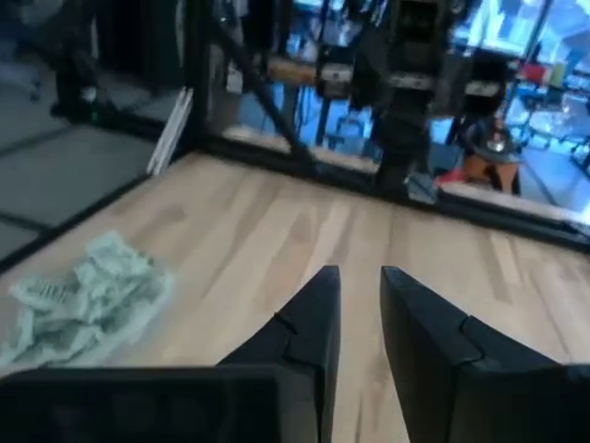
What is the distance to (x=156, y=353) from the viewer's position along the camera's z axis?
1.170ft

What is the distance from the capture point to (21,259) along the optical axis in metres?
0.434

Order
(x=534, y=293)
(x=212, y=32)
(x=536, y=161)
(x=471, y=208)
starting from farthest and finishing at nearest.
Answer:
(x=536, y=161) > (x=471, y=208) > (x=212, y=32) > (x=534, y=293)

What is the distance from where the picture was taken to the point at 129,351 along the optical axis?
13.95 inches

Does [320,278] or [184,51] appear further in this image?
[184,51]

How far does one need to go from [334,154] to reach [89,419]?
2.663ft

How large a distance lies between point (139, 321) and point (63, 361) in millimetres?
58

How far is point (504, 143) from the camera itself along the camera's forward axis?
101.82 inches

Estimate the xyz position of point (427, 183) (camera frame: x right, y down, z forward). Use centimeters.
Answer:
(22.6, -6.4, 66.5)

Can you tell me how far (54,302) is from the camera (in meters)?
0.336

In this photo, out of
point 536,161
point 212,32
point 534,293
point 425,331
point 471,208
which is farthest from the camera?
point 536,161

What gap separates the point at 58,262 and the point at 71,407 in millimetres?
463

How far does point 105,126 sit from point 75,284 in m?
0.497

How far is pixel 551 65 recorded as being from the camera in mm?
3517

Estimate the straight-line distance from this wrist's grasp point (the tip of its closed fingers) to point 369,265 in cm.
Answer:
41.6

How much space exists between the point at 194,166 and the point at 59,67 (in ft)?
0.948

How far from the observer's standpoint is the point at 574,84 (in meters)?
3.717

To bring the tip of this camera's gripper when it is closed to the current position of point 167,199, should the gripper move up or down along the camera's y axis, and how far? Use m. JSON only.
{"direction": "up", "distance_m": 0.049}

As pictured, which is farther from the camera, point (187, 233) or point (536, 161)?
point (536, 161)

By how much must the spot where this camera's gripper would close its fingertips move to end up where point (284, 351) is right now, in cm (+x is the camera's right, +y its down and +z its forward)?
(-2.2, 0.2, -4.4)

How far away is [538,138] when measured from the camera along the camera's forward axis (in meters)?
3.976

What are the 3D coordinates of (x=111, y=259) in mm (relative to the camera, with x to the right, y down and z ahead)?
(-164, 34, 375)

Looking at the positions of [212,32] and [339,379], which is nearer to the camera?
[339,379]

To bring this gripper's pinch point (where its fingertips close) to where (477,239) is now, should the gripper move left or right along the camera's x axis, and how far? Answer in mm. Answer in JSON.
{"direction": "right", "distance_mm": 273}

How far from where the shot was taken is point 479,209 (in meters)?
0.679

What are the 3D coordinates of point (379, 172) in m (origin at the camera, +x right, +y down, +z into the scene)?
(0.148, -0.085, 0.690)

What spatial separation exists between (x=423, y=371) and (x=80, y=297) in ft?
1.129
